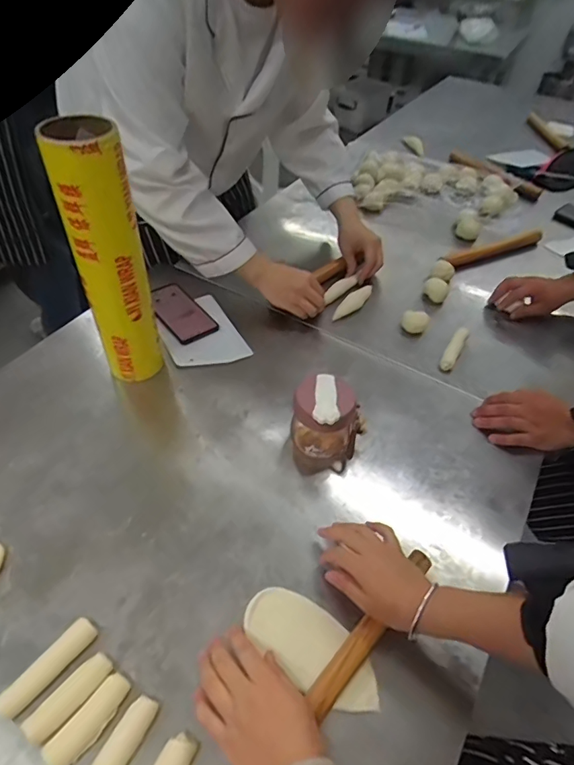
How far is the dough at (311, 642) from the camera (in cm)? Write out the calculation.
Edges: (259, 591), (376, 711)
Actual span ≈ 18.0 cm
Span in pixels = √((376 - 259)² + (711 - 591)²) = 168 px
Focal length ≈ 470 px
Depth = focal length × actual span / span in pixels = 470 × 18.0 / 168 = 50.4 cm
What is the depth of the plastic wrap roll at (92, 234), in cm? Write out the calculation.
Edges: (71, 116), (151, 378)
Actual span ≈ 37.5 cm
Span in pixels = √((151 - 71)² + (378 - 116)²) = 274 px
Depth = focal length × actual span / span in pixels = 470 × 37.5 / 274 = 64.3 cm
